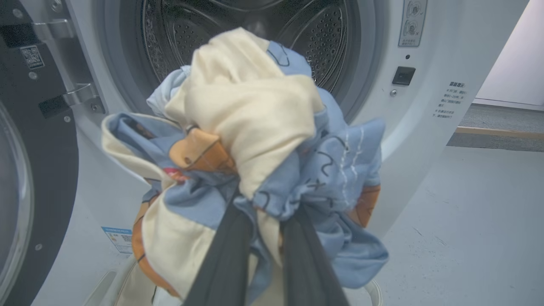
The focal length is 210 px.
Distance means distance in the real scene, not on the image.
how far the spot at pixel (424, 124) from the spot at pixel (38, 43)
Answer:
My estimate is 17.4 in.
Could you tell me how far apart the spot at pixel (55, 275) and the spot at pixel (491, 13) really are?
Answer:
Just about 34.8 in.
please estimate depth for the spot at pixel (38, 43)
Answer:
It's roughly 7.7 in from the lens.
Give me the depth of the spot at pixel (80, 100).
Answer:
Somewhere near 9.9 in.
